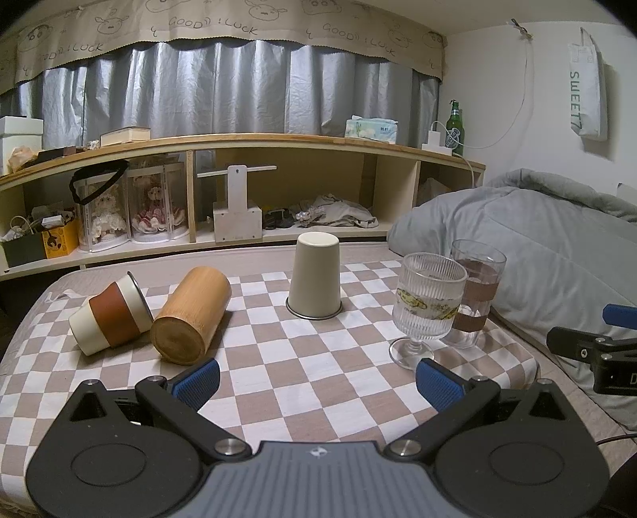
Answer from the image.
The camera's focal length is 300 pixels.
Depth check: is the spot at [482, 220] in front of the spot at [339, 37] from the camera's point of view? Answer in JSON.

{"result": true}

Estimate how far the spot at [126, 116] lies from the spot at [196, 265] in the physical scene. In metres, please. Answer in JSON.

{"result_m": 0.637}

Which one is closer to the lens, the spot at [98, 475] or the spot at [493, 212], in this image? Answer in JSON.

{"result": "spot at [98, 475]"}

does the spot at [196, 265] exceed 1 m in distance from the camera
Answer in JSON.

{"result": false}

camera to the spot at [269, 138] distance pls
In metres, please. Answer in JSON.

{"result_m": 0.670}

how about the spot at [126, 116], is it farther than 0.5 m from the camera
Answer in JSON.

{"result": true}

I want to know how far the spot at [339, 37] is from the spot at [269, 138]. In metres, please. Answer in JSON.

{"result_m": 0.618}

